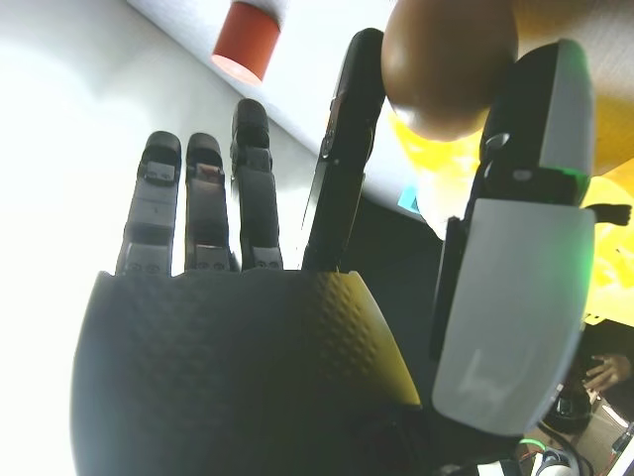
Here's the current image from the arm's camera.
Can you tell how far the spot at 104,48 is from the camera?
[A] 6 centimeters
[B] 29 centimeters
[C] 13 centimeters
[D] 64 centimeters

B

Please report the distance between the lens and the spot at 429,246.
[A] 75 centimeters
[B] 44 centimeters

A

please estimate depth for the spot at 129,86
[A] 16 centimeters
[B] 8 centimeters
[C] 4 centimeters
[D] 32 centimeters

D

Give me the range from the camera to the spot at 75,118.
[A] 17 centimeters
[B] 6 centimeters
[C] 10 centimeters
[D] 30 centimeters

D

How far off is the spot at 134,95 from whoever took this picture?
[A] 32 centimeters
[B] 17 centimeters

A

